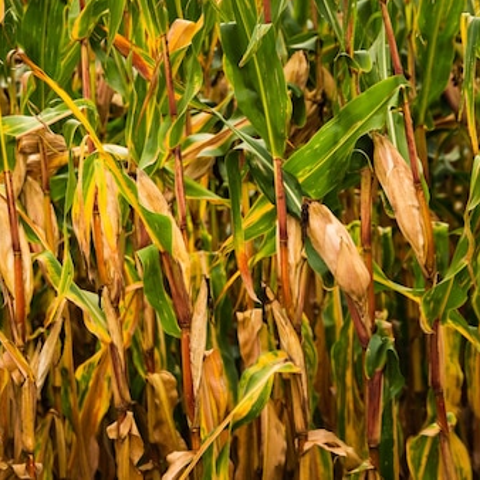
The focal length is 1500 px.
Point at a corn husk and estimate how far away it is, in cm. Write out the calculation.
Location: (401, 193)
Edge pixels: (378, 134), (425, 263)
Span in pixels = sqrt((425 - 378)^2 + (263 - 134)^2) = 137 px
Physical span: about 24.4 cm
Distance from the camera = focal length * physical span / span in pixels = 1500 * 24.4 / 137 = 267.2 cm
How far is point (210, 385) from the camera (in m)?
2.831
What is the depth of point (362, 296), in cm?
268.2
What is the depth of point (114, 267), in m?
2.750
